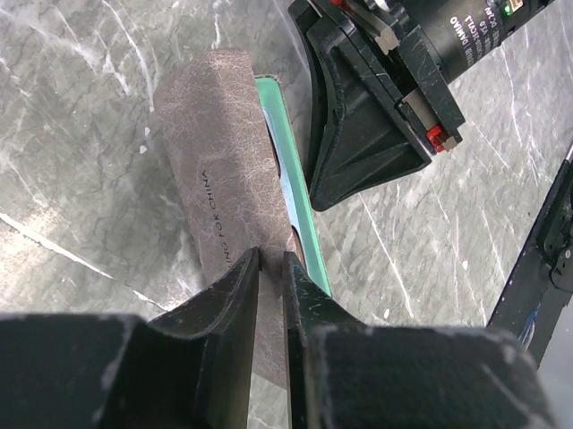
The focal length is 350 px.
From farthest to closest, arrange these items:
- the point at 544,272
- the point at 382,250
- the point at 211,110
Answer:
the point at 544,272
the point at 382,250
the point at 211,110

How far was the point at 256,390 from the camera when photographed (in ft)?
0.80

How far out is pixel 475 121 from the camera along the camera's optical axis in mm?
335

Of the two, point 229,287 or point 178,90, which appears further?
point 178,90

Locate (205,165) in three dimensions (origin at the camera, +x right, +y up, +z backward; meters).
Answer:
(-0.035, 0.023, -0.156)

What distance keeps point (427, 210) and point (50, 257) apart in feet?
0.93

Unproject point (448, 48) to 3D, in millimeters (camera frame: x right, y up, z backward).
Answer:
(74, 76, -157)

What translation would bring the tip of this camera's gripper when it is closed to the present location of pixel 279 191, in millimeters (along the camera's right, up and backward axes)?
(4, 29, -2)

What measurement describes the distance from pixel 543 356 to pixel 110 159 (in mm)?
503

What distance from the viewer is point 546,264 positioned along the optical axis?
0.41 m

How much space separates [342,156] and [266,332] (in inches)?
4.08

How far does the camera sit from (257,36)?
226mm

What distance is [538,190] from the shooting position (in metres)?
0.39

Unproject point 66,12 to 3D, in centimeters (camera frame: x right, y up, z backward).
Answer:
(-11.2, 10.5, -17.8)

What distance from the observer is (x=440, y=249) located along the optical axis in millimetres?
321

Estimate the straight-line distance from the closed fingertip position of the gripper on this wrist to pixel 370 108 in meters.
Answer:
0.09

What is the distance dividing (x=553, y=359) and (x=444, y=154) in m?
0.32

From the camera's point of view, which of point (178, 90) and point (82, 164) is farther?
point (82, 164)

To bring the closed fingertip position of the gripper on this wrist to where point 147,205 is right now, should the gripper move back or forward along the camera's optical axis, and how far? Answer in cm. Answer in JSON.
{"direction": "forward", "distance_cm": 5.2}

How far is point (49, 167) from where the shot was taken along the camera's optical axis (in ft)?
0.59

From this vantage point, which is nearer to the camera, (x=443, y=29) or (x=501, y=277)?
(x=443, y=29)

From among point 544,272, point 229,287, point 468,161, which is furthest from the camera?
point 544,272

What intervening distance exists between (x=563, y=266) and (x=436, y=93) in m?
0.38

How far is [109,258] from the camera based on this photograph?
19.4 cm

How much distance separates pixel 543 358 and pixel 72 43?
0.55 m

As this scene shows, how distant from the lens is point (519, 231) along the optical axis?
38.0 cm

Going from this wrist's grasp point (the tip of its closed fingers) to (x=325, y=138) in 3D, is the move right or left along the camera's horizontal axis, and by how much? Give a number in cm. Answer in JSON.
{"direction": "right", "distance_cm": 2.9}
